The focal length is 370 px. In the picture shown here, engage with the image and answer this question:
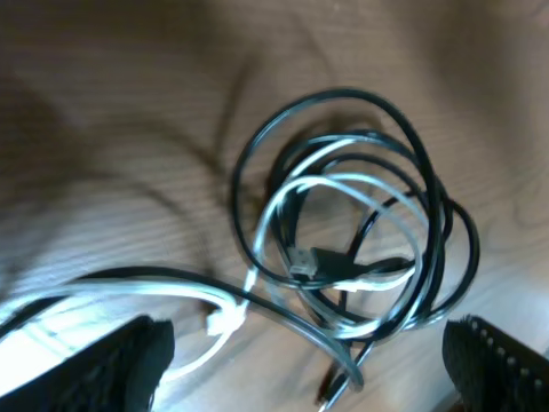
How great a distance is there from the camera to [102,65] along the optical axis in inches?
5.23

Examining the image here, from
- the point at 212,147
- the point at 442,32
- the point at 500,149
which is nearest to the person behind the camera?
the point at 212,147

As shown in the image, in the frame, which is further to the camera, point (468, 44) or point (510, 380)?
point (468, 44)

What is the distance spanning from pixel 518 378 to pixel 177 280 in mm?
129

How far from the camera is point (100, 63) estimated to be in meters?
0.132

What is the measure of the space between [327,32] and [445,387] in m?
0.337

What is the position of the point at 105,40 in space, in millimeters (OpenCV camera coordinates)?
(-57, -57, 132)

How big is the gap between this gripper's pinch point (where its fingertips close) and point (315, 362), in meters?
0.144

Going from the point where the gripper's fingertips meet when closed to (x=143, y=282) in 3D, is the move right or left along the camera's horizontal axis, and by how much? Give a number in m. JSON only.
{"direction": "left", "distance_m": 0.060}

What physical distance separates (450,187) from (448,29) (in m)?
0.117

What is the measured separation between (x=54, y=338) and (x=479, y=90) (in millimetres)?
323

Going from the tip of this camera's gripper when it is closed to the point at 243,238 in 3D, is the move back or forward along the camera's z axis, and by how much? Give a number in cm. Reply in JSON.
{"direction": "forward", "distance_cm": 8.1}

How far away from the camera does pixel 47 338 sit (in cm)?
13.8

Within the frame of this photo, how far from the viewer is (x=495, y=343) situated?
7.4 centimetres

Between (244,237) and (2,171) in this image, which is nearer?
(2,171)

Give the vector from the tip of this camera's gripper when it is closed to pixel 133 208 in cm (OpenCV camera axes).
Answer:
(-6.2, -3.3, 5.2)

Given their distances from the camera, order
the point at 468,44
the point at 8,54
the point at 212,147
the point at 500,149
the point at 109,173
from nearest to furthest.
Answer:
the point at 8,54 → the point at 109,173 → the point at 212,147 → the point at 468,44 → the point at 500,149

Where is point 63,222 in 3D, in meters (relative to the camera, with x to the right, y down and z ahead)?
(-0.072, 0.006, 0.134)

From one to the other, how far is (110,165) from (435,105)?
0.710 ft

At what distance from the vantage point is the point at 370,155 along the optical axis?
218 mm

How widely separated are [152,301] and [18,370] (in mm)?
47

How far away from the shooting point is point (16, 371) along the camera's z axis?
0.134 metres

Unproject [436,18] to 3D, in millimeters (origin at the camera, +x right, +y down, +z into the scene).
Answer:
(109, -126, 240)

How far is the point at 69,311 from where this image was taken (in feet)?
0.460

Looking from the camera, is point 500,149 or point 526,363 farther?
point 500,149

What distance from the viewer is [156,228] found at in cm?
15.4

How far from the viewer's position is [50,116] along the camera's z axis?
0.127m
